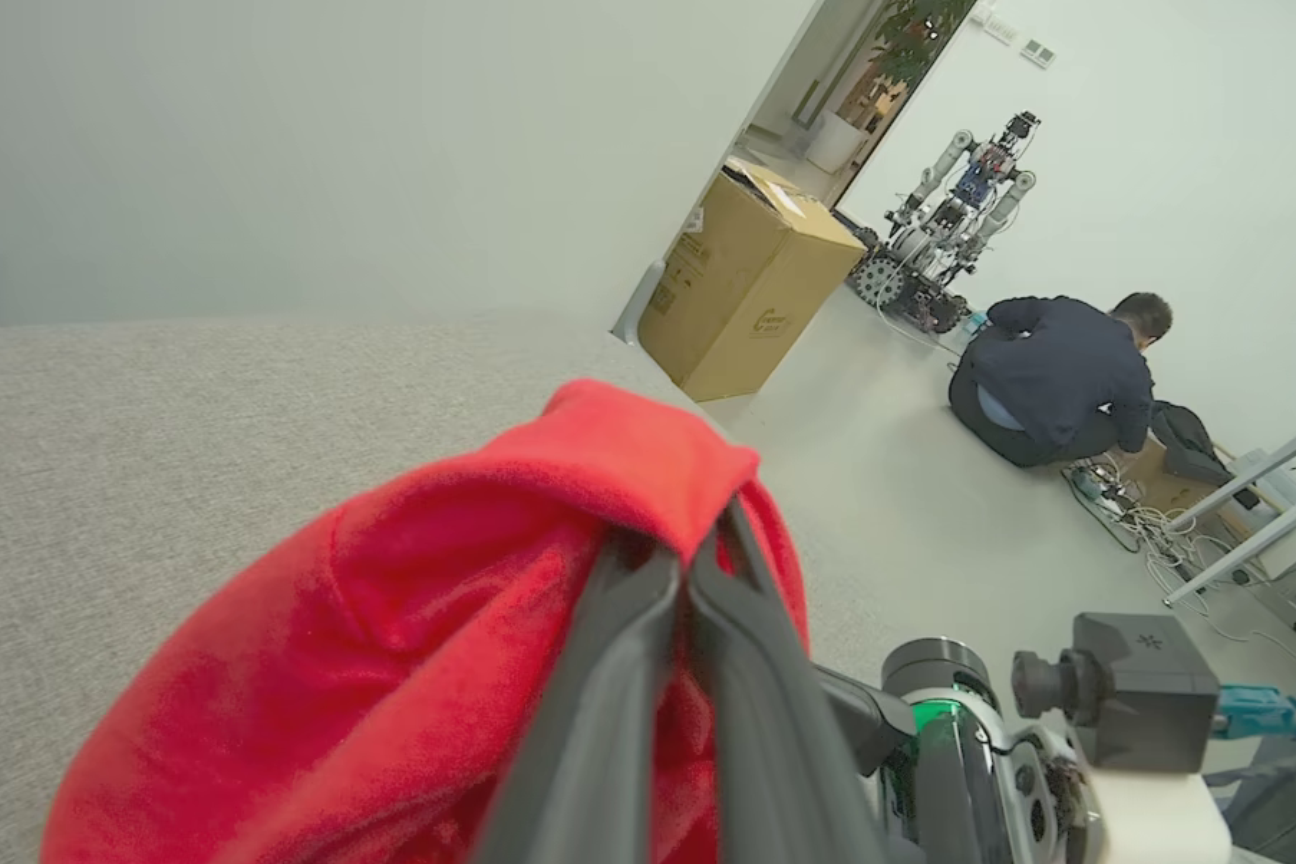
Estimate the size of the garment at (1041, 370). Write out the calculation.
Physical size ≈ 50.4 cm
Edges: (976, 367), (1150, 377)
Size in pixels = sqrt((1150 - 976)^2 + (377 - 367)^2) = 174 px
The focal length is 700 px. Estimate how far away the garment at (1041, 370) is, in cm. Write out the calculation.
Depth = focal length * physical size / size in pixels = 700 * 50.4 / 174 = 202.8 cm
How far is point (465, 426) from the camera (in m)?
0.38
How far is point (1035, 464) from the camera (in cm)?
211.7
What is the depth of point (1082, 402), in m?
2.03
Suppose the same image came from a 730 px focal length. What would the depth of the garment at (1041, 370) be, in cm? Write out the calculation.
Depth = focal length * physical size / size in pixels = 730 * 50.4 / 174 = 211.4 cm
